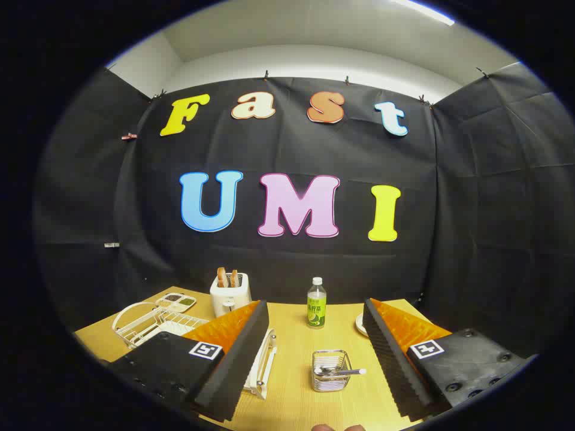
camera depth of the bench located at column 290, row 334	504 mm
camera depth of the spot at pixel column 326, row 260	812 mm
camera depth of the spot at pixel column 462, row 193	677 mm
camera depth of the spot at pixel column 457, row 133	679 mm
